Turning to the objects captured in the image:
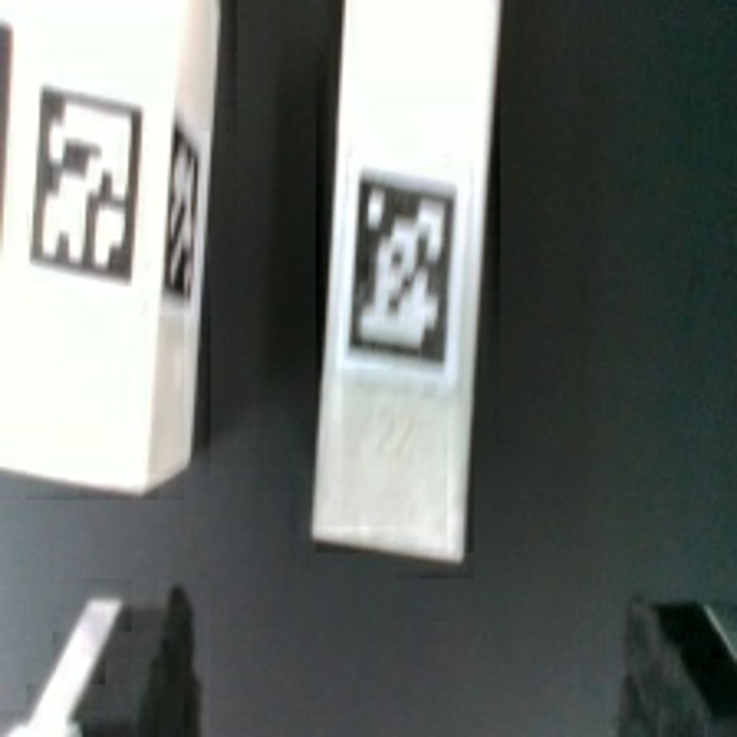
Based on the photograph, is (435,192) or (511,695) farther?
(511,695)

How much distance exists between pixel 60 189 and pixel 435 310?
2.93 inches

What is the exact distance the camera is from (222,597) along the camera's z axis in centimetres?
13.1

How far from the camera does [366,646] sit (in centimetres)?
13.4

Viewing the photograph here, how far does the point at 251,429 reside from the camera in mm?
132

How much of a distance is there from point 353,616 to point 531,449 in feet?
0.172

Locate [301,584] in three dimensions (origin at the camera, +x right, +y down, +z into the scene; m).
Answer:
(-0.019, 0.032, 0.133)

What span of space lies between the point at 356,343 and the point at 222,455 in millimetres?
46

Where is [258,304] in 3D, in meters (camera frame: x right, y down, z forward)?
(-0.029, -0.008, 0.132)

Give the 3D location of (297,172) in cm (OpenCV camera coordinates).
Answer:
(-1.9, -2.7, 13.2)

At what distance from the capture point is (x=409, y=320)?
10.5 cm

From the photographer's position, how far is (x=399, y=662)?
134mm

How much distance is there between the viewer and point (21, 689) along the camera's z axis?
0.127 meters

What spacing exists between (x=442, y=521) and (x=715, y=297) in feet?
0.297

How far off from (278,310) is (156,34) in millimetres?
46

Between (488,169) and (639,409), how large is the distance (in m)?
0.054

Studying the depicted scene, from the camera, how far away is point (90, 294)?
101mm

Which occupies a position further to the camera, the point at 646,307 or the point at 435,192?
the point at 646,307

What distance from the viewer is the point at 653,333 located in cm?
13.9

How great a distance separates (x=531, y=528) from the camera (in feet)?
0.449

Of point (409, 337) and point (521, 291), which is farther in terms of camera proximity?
point (521, 291)
